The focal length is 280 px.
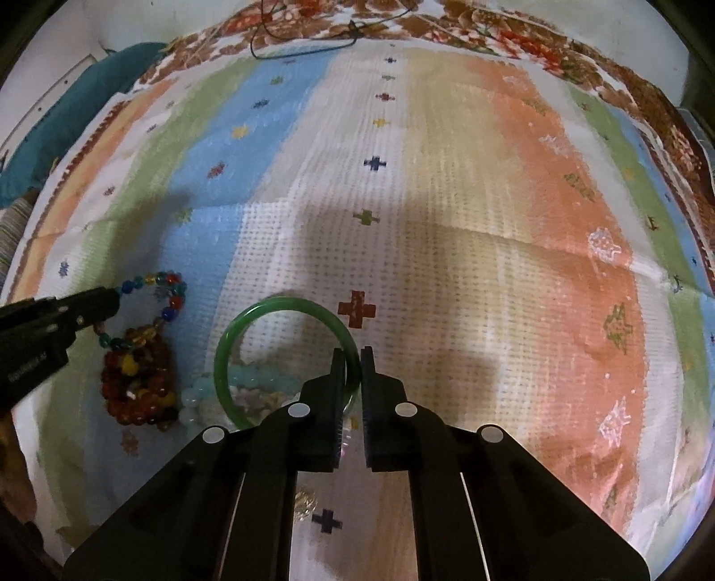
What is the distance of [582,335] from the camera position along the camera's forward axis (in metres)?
0.130

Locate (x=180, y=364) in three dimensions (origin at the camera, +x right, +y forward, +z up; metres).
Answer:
(-0.108, 0.140, -0.044)

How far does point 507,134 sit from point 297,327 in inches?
10.03

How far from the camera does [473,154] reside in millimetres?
190

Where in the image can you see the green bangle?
[247,319]

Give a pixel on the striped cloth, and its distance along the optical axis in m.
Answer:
[491, 178], 0.179 m

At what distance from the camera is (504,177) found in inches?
7.08

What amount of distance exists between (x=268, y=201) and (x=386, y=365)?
0.442ft

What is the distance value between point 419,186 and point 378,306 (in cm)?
9.2

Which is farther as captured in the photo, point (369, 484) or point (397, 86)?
point (397, 86)

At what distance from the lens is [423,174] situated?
0.181 metres

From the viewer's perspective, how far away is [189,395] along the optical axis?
13.0 cm

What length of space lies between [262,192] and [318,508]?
0.204 metres

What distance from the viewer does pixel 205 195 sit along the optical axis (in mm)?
191

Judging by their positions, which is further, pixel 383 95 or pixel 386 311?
pixel 383 95

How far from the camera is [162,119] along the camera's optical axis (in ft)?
0.879

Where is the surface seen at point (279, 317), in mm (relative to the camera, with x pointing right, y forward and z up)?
(-42, 146, -14)

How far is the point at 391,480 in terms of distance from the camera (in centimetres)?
11.0
